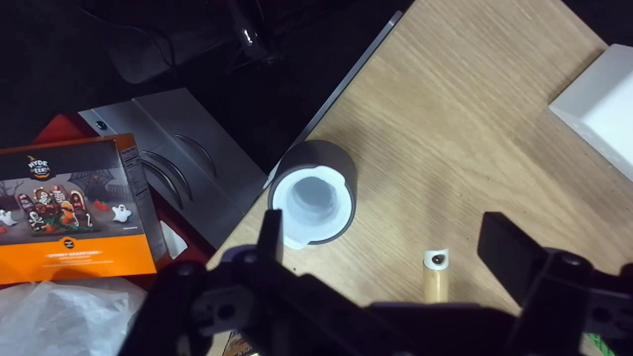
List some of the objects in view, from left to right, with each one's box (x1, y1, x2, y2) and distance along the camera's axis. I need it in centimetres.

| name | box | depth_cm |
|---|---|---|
| orange and black box | [0, 134, 166, 284] | 64.7 |
| clear plastic bag | [0, 278, 146, 356] | 65.2 |
| gray metal cabinet | [79, 89, 268, 248] | 92.2 |
| black and white cup | [268, 140, 358, 249] | 42.7 |
| wooden cylinder | [422, 249, 449, 304] | 36.0 |
| white box | [549, 44, 633, 181] | 33.2 |

